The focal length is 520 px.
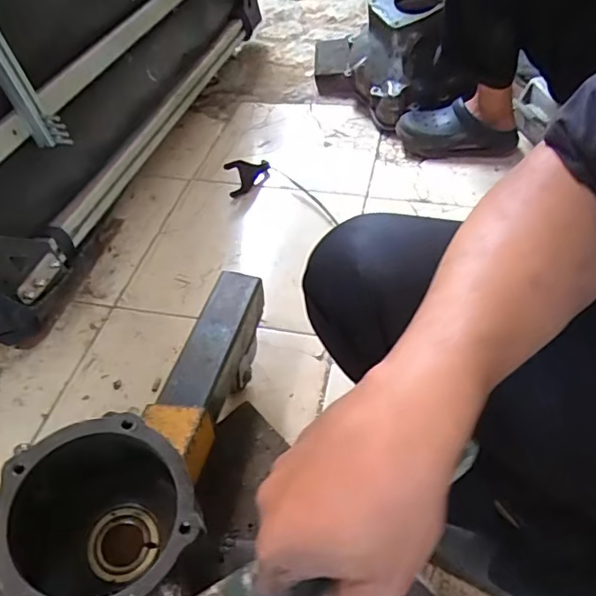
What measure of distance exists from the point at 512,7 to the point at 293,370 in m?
0.696

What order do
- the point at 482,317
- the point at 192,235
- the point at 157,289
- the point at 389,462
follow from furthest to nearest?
1. the point at 192,235
2. the point at 157,289
3. the point at 482,317
4. the point at 389,462

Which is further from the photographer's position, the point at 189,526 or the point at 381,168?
the point at 381,168

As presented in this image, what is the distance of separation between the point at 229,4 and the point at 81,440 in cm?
123.4

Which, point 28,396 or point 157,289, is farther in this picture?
point 157,289

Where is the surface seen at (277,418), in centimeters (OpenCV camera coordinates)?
(-3.0, 17.6, 75.8)

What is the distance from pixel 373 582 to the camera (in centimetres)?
23.9

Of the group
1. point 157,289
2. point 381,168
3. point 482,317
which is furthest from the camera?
point 381,168

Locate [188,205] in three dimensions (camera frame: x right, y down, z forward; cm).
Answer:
(-22.7, -19.1, 108.7)

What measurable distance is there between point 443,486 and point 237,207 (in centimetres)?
91.5

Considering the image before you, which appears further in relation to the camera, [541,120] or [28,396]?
[541,120]

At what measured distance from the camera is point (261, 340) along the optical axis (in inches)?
33.49

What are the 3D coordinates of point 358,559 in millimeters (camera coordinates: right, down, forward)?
(28, 119, 234)

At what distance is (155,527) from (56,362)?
0.449m

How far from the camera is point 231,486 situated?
623mm

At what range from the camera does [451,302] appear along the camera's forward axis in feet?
0.932

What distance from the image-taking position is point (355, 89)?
4.215 ft

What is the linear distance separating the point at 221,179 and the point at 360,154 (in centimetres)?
31.9

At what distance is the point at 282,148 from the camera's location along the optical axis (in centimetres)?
122.8

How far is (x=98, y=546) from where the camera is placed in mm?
454

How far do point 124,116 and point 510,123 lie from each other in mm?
786

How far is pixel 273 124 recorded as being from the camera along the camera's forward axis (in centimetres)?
127.9

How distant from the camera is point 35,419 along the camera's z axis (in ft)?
2.487
